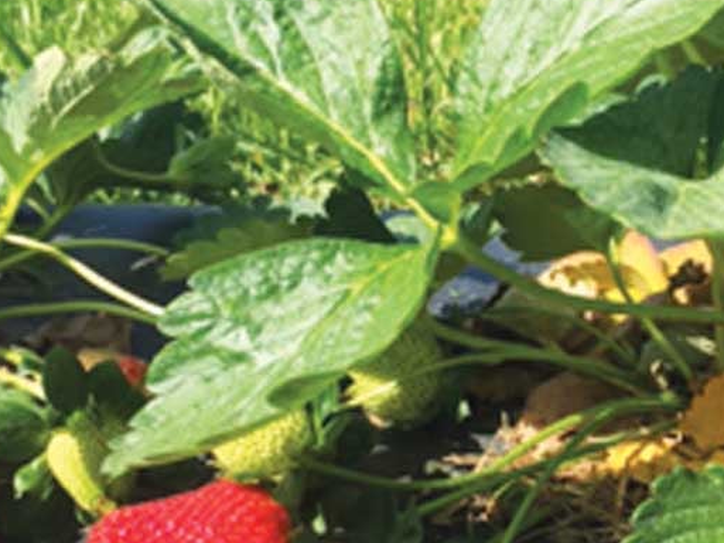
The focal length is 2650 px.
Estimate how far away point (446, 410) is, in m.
0.637
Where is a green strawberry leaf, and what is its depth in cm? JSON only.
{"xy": [269, 338], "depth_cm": 49.2}
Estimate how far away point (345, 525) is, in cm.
56.0
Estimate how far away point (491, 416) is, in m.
0.647
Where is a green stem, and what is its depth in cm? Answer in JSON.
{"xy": [593, 303], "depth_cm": 55.3}
